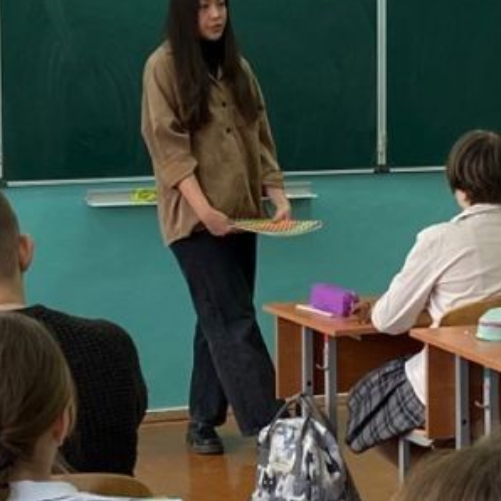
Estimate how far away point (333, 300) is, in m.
5.12
